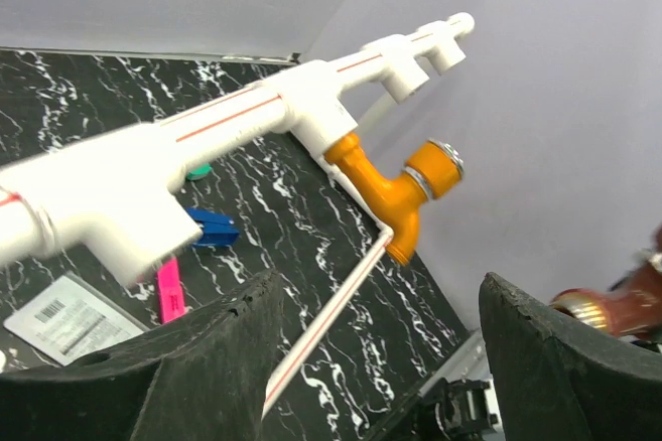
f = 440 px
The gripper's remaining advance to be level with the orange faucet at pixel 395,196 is 13 cm.
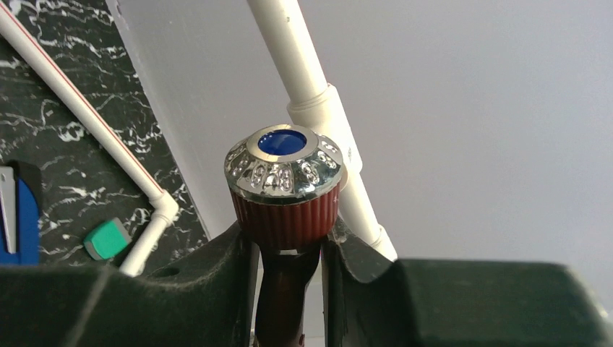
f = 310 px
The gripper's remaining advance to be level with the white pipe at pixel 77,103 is 28 cm.
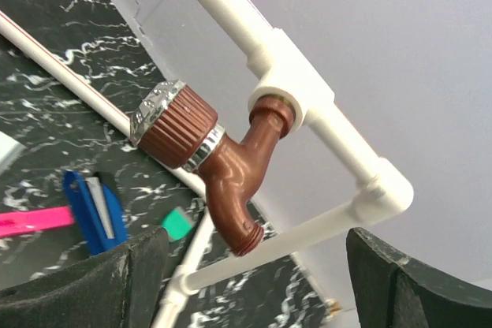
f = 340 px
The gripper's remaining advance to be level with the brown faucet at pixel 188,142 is 3 cm.
